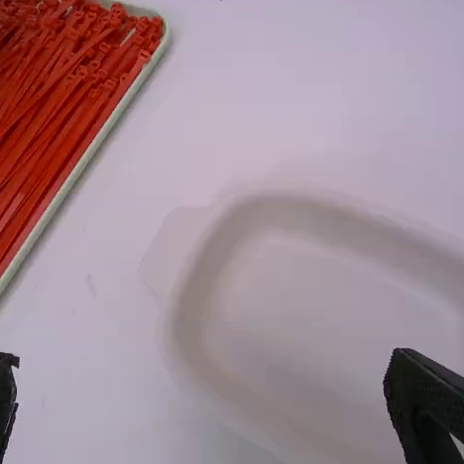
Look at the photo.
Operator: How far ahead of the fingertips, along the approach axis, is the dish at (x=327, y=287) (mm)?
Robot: 144
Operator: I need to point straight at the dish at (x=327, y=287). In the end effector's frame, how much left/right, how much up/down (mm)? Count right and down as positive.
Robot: (+82, +72)
